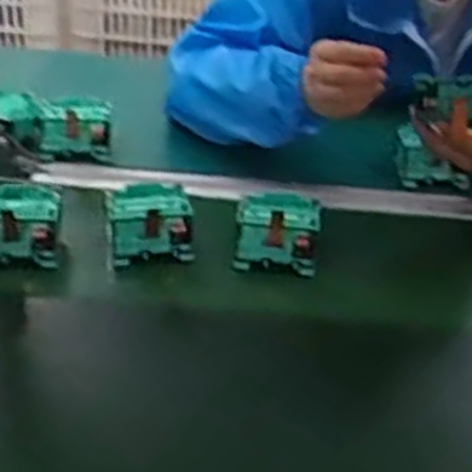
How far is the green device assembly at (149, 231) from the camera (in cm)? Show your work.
Endpoints: (107, 225), (193, 225)
True size ≈ 7.8 cm
Size in pixels = 193 - 107 = 86 px
Focal length ≈ 870 px
Distance = focal length × true size / size in pixels = 870 × 7.8 / 86 = 78.9 cm
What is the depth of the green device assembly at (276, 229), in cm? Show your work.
Endpoints: (237, 229), (320, 229)
True size ≈ 7.6 cm
Size in pixels = 320 - 237 = 83 px
Distance = focal length × true size / size in pixels = 870 × 7.6 / 83 = 79.7 cm
